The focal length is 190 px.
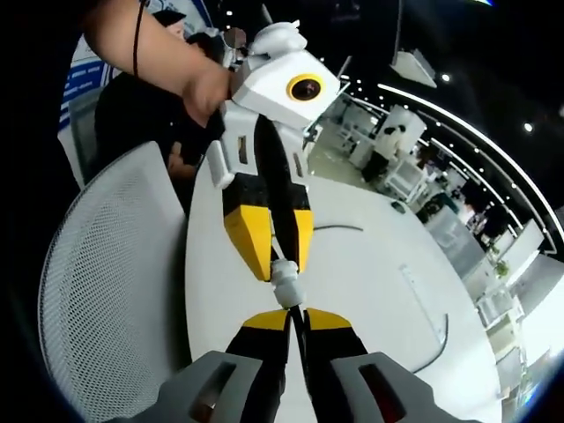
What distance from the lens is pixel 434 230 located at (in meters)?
0.892

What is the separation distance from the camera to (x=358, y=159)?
3.866m

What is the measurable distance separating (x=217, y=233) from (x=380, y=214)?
659 mm

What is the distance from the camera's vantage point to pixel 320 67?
0.332ft

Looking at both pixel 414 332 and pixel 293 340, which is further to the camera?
pixel 414 332

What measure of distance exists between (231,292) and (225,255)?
72 millimetres

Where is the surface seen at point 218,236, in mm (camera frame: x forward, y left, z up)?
(334, 135, -32)

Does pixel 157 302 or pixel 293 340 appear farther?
pixel 293 340

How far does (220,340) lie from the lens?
202 mm

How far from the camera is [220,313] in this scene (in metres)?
0.232

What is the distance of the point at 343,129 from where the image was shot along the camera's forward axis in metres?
4.599

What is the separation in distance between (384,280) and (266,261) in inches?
16.99

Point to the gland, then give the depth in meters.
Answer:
(287,286), 0.114 meters

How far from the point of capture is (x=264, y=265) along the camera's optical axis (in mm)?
115

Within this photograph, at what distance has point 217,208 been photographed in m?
0.383

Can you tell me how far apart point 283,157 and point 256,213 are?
6.0 cm

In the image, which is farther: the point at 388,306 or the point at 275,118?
the point at 388,306

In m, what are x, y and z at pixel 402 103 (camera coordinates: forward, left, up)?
(4.005, -3.326, 3.449)
